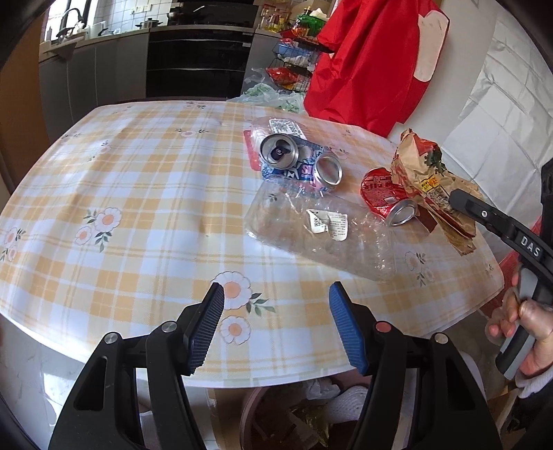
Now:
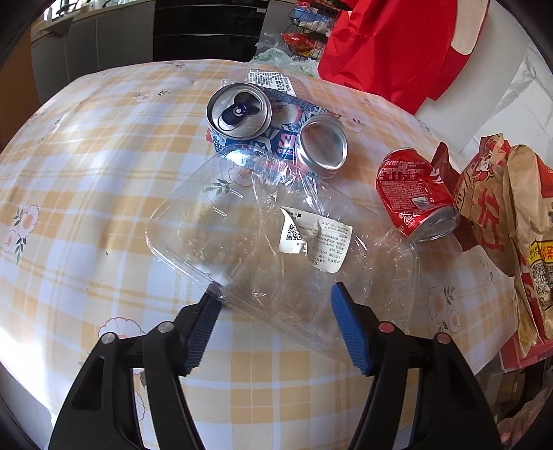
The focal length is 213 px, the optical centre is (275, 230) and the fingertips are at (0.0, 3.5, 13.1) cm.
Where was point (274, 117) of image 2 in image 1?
[299, 155]
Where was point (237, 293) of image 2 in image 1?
[296, 252]
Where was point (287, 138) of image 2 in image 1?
[306, 168]
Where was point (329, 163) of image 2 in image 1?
[333, 181]
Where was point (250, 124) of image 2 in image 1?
[286, 159]
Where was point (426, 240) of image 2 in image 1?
[398, 224]
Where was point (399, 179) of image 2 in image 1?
[375, 187]
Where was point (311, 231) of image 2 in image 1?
[326, 220]
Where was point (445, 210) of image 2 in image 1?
[404, 201]
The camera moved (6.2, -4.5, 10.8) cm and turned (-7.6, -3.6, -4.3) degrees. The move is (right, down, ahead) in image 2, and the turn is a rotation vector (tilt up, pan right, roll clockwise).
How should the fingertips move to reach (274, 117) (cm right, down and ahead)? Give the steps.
In image 1: (299, 155)
Lens distortion: too large to triangulate
Estimated depth ≈ 16.6 cm
Right of the camera ≈ -0.1 cm
Down from the camera ≈ -9.7 cm
From the fingertips = (right, down, depth) − fingertips = (-0.1, -9.7, 16.6) − (0.0, 3.5, 13.1) = (-0.1, -13.2, 3.5) cm
Is that point where the fingertips would close? no
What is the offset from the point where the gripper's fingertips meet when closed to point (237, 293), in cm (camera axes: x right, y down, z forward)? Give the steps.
In image 1: (296, 252)
Lens distortion: small
With the camera's turn undone = (296, 252) rotated by (7.6, 3.6, 4.3) degrees = (309, 226)
Disparity in x = 309 − 237 = 72 px
Pixels from centre = 309 − 275 = 34 px
Depth = (focal length × move right − pixels from centre × move ahead) ÷ disparity = (213 × 6.2 − 34 × 10.8) ÷ 72 = (1320.6 − 367.2) ÷ 72 = 953.4 ÷ 72 = 13.2 cm
Right of the camera ≈ -2.4 cm
Down from the camera ≈ 4.1 cm
From the fingertips = (right, down, depth) − fingertips = (-2.4, 4.1, 13.2) − (0.0, 3.5, 13.1) = (-2.4, 0.6, 0.1) cm
Is that point where the fingertips would close? maybe
